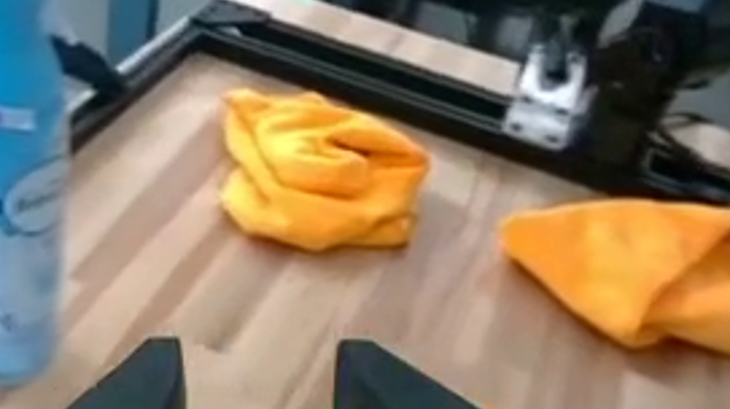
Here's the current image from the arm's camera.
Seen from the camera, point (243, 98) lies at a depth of 70.5 centimetres.
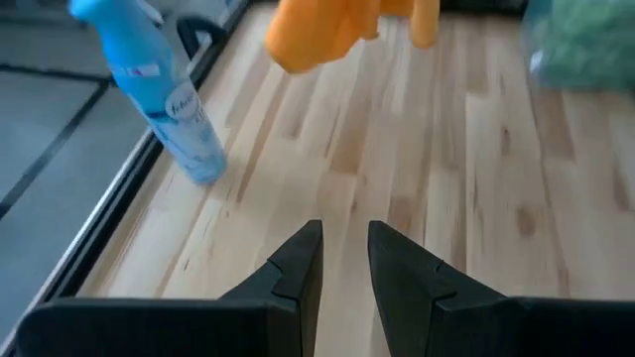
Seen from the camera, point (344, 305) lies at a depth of 32.7 centimetres.
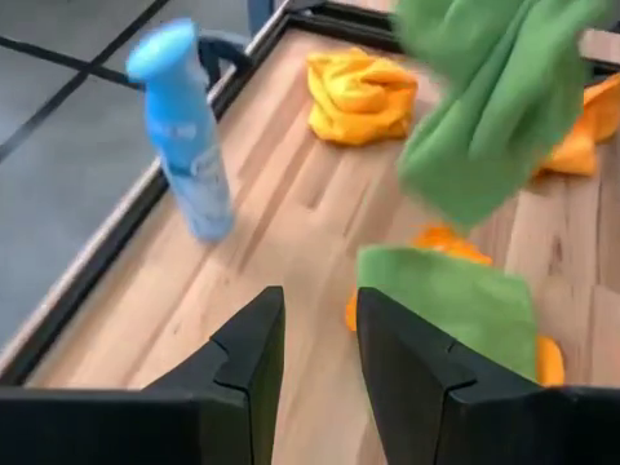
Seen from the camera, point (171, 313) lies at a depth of 44.2 centimetres.
